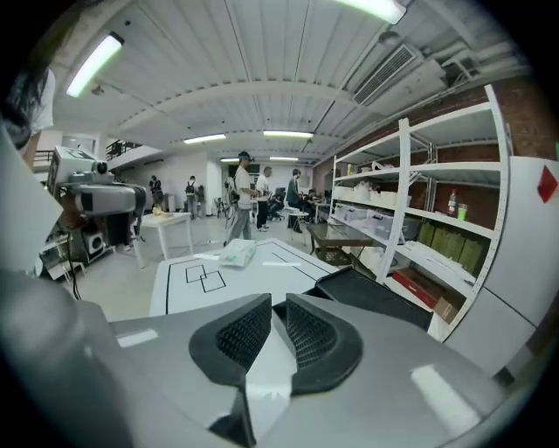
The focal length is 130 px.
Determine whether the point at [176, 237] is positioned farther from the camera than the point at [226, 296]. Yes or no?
Yes
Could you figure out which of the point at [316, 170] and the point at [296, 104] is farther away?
point at [316, 170]
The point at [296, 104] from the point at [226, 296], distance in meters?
3.34
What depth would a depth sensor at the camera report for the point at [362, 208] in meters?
1.93
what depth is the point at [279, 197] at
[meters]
5.03
